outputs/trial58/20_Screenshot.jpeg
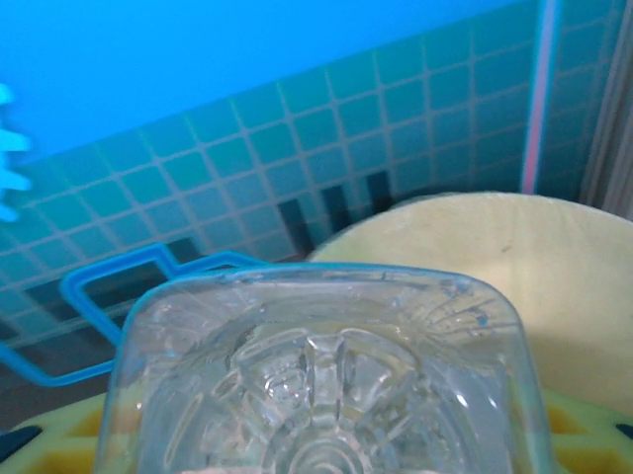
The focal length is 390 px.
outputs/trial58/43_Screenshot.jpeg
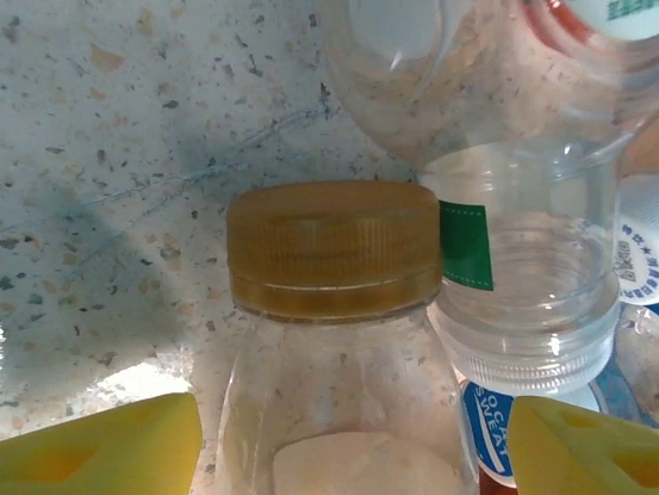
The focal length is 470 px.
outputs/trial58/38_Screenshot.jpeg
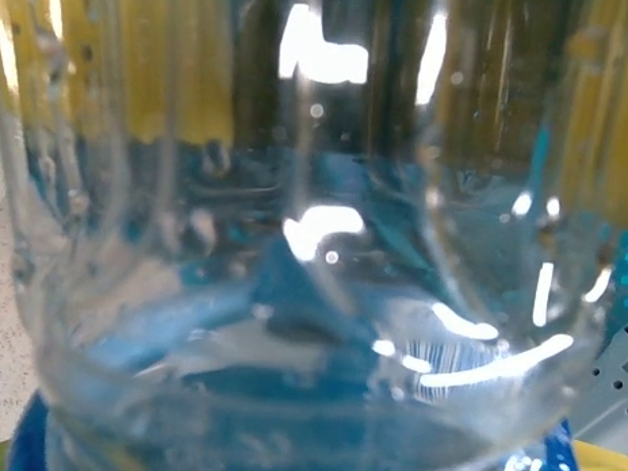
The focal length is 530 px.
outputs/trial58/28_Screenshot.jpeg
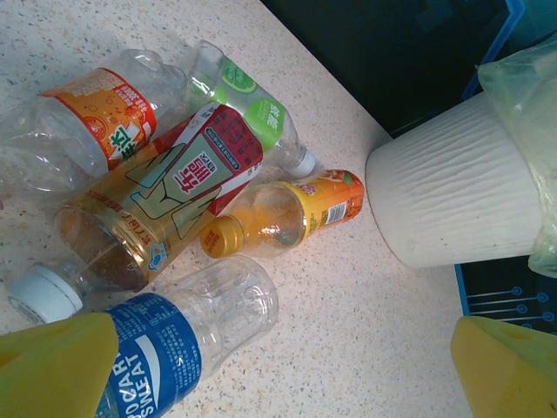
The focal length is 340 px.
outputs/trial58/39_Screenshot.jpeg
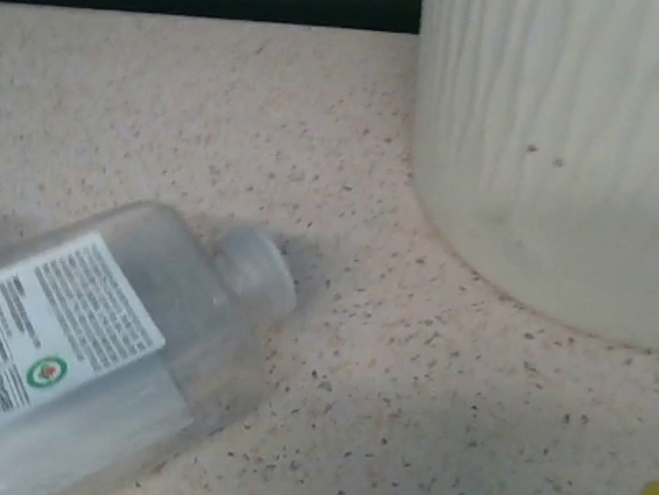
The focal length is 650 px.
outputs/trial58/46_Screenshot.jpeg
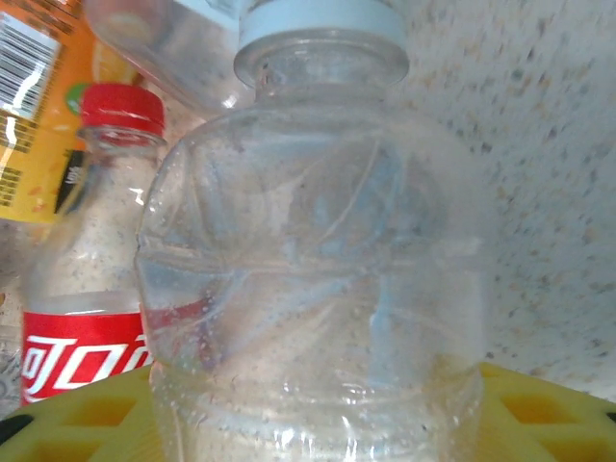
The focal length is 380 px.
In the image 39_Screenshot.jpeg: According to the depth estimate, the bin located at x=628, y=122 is 0.200 m from the camera.
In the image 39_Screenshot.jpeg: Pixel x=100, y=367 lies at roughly 0.196 m from the camera.
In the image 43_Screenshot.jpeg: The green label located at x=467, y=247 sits 0.089 m from the camera.
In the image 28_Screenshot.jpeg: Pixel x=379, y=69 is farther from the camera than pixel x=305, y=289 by 0.217 m.
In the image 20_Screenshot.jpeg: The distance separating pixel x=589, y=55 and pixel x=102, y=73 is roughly 0.373 m.
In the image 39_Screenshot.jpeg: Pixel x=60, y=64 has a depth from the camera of 0.405 m.
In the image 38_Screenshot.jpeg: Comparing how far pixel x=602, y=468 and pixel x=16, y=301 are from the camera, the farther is pixel x=16, y=301.
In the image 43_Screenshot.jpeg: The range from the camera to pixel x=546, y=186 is 0.082 m.
